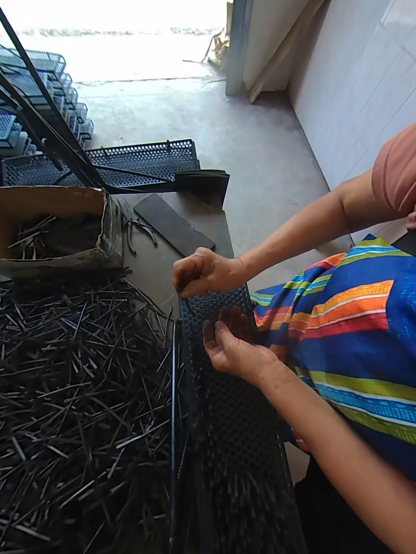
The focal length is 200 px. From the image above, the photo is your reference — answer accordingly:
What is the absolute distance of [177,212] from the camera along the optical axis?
0.581 metres

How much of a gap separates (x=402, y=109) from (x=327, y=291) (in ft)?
3.641

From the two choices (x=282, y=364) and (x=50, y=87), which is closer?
(x=282, y=364)

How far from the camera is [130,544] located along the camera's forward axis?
1.059ft

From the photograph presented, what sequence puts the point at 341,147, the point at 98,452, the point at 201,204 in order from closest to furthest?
the point at 98,452 → the point at 201,204 → the point at 341,147

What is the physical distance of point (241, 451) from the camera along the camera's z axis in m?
0.314

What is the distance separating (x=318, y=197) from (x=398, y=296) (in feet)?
4.518

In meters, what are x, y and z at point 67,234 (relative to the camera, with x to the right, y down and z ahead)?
(-0.346, -0.105, 0.499)

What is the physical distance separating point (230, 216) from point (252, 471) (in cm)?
118.7

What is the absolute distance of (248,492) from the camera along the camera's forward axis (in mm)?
276

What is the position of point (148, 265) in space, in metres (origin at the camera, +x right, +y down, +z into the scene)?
(-0.155, -0.029, 0.527)

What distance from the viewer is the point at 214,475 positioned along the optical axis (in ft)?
0.904

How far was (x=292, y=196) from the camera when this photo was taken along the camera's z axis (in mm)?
1334

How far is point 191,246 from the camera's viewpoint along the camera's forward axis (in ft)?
1.744

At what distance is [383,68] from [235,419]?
1480 mm

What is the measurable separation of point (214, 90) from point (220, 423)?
2520 mm

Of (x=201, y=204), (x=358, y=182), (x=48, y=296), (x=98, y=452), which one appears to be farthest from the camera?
(x=201, y=204)

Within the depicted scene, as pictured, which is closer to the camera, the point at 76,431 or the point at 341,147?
the point at 76,431

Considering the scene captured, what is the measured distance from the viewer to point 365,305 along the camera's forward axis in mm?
208

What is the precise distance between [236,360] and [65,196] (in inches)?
20.80

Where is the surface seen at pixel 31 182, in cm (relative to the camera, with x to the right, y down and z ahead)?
(-57.6, -30.7, 65.9)

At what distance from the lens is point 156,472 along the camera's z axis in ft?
1.081

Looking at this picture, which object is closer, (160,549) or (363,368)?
(363,368)
